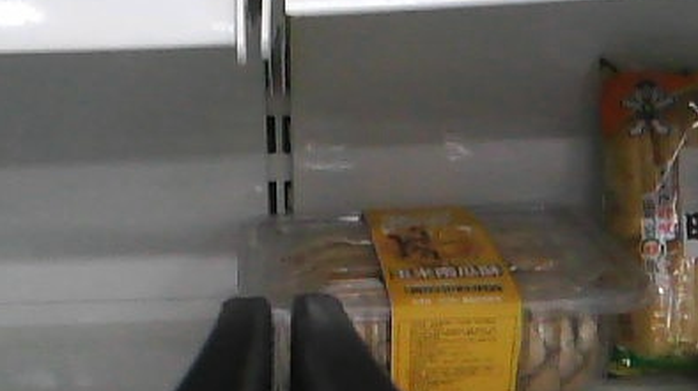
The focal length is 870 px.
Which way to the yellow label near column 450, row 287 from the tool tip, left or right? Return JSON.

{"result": "right"}

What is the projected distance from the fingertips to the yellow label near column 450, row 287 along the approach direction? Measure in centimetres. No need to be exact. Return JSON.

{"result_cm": 33}

